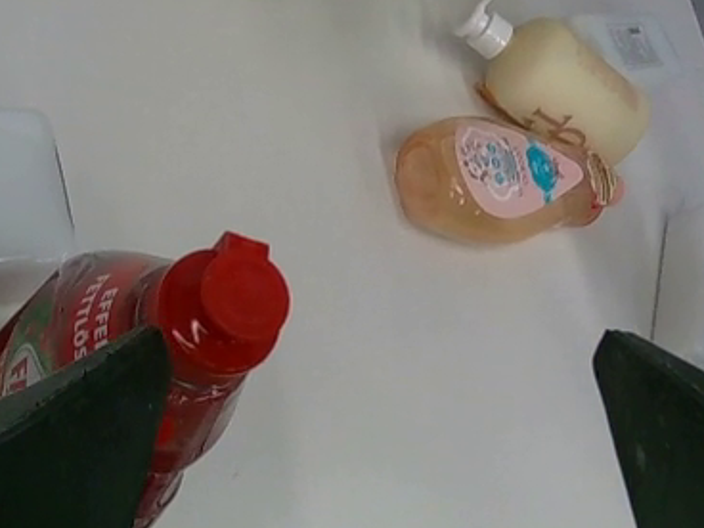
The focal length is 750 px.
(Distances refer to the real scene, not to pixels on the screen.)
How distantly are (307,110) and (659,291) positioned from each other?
348mm

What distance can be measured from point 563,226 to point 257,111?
0.24m

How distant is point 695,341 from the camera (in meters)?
0.56

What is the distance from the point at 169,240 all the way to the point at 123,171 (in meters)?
0.04

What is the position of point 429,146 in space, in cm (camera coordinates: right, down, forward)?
(4.9, -7.4, 46.6)

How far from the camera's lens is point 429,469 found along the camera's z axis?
0.42m

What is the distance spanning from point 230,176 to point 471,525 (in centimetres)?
24.1

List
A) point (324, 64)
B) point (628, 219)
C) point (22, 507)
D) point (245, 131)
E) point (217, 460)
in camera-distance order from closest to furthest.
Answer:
1. point (22, 507)
2. point (217, 460)
3. point (245, 131)
4. point (324, 64)
5. point (628, 219)

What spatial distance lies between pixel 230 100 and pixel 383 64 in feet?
0.44

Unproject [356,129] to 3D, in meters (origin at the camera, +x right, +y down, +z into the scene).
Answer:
(0.004, -0.088, 0.484)

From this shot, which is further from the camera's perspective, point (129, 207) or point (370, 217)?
point (370, 217)

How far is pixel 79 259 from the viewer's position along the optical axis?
8.60 inches

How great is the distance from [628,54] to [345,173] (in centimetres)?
33.7

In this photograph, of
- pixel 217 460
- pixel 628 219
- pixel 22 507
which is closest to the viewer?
pixel 22 507

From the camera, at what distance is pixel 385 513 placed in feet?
1.31

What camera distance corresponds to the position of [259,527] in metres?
0.36

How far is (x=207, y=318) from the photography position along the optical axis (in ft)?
0.50

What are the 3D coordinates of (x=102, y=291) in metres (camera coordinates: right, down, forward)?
(-0.060, 0.007, 0.184)

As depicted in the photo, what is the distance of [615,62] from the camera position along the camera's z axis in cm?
62.8

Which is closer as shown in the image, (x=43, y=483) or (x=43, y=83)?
(x=43, y=483)

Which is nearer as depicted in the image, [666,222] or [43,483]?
[43,483]

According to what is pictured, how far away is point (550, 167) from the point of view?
50.7 cm

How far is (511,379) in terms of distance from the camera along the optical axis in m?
0.49
